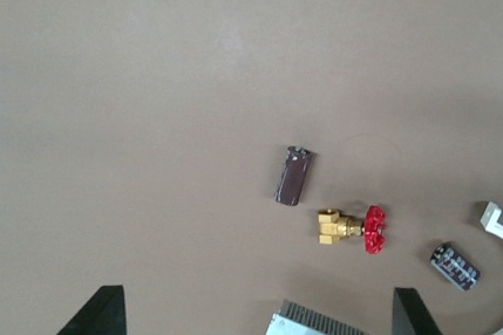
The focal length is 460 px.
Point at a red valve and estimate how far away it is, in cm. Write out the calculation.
Position in the image: (375, 217)
Endpoints: (374, 205), (374, 253)
Span in pixels = 253 - 205 = 48 px
Actual span ≈ 5.0 cm
Depth = focal length × actual span / span in pixels = 460 × 5.0 / 48 = 47.9 cm
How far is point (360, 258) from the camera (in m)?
0.526
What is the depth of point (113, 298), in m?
0.140
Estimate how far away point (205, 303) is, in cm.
56.6
